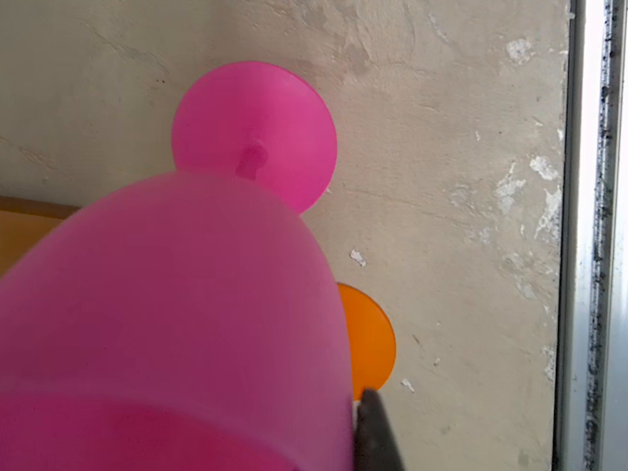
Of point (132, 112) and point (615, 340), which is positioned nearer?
point (615, 340)

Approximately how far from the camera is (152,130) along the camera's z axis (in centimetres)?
28.8

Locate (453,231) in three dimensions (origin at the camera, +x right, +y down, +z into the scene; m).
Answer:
(0.076, -0.004, 0.262)

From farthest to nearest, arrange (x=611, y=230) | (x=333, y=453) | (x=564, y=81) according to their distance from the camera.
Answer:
(x=611, y=230) > (x=564, y=81) > (x=333, y=453)

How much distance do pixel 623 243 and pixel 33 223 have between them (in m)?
0.337

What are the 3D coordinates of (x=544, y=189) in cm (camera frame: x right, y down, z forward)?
(12.0, -2.3, 24.0)

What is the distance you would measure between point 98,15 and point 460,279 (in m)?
0.250

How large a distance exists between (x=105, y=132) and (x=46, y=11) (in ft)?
0.242

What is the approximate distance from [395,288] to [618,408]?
0.452ft

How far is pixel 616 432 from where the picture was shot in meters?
0.281

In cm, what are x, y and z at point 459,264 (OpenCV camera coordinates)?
(8.1, 1.3, 26.8)

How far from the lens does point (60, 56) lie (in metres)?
0.286

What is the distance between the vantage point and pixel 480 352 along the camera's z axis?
0.931 feet

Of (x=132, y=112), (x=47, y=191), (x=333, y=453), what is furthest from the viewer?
(x=47, y=191)

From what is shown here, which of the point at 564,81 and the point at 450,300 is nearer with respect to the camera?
the point at 564,81

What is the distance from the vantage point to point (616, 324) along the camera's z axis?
0.846 feet

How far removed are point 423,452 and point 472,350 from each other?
0.074 metres

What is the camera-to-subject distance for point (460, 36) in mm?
223

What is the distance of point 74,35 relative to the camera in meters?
0.279

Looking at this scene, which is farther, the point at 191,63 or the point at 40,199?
the point at 40,199

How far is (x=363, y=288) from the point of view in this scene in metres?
0.289

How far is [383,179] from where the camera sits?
261mm

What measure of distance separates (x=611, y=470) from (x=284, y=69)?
0.282 metres
